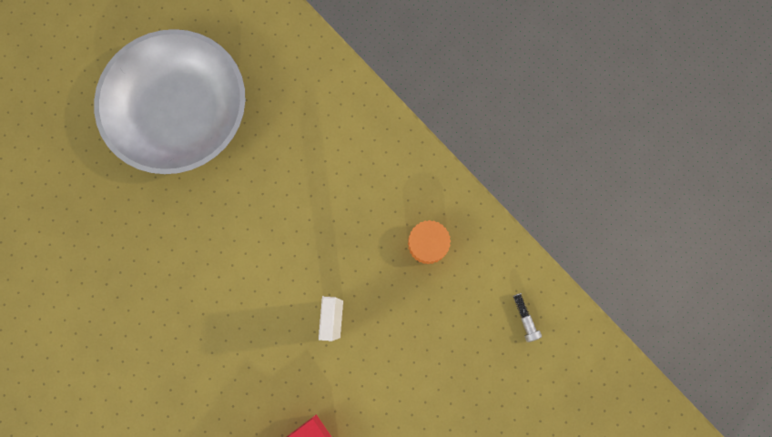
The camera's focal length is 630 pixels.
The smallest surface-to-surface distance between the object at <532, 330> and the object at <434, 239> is 4.6 cm.
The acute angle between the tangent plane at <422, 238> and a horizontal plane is 0 degrees.
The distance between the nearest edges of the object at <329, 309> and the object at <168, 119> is 10.6 cm.
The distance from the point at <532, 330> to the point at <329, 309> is 12.3 cm.
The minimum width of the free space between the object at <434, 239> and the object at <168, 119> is 11.7 cm.
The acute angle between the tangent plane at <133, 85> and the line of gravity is 55 degrees.
